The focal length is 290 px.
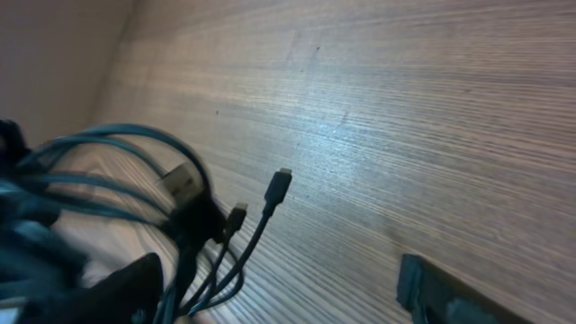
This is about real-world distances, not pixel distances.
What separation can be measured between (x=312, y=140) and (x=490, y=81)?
0.15m

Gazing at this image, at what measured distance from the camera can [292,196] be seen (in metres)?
0.29

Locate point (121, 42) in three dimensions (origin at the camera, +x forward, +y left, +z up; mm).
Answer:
(731, 412, 300)

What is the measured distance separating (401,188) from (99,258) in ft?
1.74

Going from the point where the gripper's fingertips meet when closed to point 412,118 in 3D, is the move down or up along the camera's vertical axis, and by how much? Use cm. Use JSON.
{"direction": "up", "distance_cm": 7.0}

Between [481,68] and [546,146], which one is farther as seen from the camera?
[481,68]

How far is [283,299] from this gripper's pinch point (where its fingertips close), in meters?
0.20

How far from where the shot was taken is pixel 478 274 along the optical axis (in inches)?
7.32

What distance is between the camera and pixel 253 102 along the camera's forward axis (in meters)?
0.36

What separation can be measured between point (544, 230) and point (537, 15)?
0.484 ft

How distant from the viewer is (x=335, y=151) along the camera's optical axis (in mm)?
274

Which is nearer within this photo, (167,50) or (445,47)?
(445,47)

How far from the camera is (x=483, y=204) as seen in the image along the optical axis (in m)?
0.19

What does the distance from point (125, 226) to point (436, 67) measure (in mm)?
497

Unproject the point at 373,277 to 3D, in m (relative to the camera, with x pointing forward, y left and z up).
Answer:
(0.225, -0.068, -0.090)

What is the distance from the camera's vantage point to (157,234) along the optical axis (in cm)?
41.9

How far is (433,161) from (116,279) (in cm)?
21.5

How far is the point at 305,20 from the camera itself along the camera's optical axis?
0.34 meters

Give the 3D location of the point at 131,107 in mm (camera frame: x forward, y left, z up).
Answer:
(589, 311, 109)

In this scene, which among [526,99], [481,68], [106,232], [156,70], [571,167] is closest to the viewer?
[571,167]

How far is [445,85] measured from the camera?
227 mm

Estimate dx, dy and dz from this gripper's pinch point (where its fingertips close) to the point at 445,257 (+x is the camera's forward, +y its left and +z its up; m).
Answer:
(0.104, -0.111, -0.031)

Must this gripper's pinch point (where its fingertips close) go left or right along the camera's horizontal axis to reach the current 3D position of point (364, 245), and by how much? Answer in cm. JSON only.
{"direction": "right", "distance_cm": 6.5}

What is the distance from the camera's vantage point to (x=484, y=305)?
2.44 inches

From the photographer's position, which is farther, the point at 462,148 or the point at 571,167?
the point at 462,148

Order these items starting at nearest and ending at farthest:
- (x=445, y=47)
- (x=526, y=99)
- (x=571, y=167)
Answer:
1. (x=571, y=167)
2. (x=526, y=99)
3. (x=445, y=47)

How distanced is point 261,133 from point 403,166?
16.7cm
